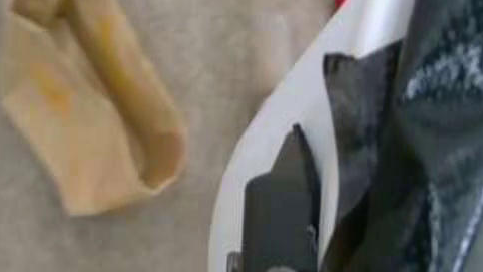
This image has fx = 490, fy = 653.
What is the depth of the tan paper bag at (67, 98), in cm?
42.8
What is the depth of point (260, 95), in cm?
61.0
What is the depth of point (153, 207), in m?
0.512
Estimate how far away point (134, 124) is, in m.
0.489
